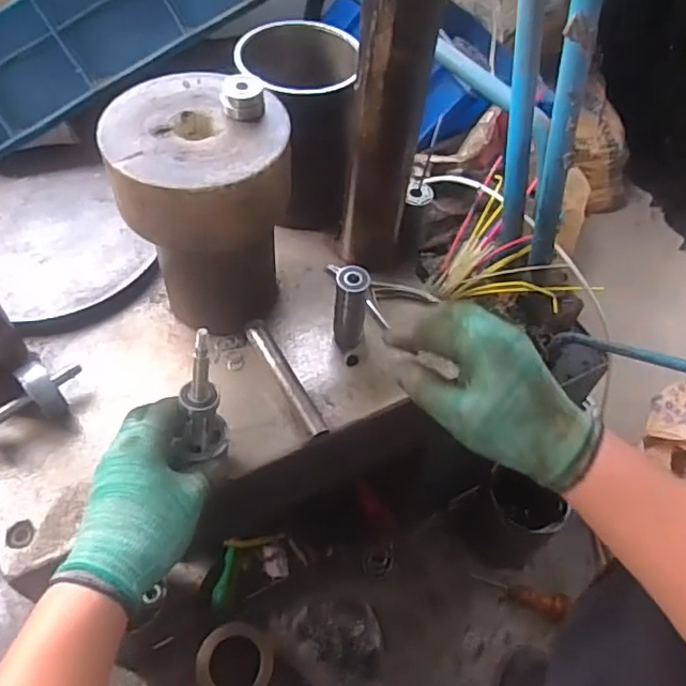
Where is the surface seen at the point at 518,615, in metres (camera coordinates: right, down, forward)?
(0.258, 0.397, 0.937)

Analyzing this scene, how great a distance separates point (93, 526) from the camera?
423 millimetres

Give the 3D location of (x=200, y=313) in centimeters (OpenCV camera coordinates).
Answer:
(-14.1, -3.2, 61.6)

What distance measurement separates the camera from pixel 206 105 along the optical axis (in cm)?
49.6

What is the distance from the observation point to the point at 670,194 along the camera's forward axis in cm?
139.5

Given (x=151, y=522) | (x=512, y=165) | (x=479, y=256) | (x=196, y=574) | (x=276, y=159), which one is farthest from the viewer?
(x=196, y=574)

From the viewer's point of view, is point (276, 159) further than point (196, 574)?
No

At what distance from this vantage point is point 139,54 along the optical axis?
0.68 meters

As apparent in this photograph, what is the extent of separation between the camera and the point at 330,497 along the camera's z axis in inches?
37.52

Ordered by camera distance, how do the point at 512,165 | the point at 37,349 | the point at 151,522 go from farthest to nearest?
the point at 512,165 → the point at 37,349 → the point at 151,522

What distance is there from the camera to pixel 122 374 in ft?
1.98

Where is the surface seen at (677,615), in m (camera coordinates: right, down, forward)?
(0.213, 0.172, 0.405)

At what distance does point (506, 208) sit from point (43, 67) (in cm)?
54.1

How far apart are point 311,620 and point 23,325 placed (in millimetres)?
554

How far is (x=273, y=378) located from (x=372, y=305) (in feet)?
0.42

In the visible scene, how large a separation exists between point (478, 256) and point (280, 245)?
246mm

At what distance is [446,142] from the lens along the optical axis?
89.2 cm

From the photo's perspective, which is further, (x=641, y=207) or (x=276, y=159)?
(x=641, y=207)

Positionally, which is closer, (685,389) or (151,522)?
(151,522)

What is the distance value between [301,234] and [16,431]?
35.5 cm

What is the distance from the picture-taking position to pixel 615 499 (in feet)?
1.39

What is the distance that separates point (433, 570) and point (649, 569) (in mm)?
566

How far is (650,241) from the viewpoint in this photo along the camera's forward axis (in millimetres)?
1396
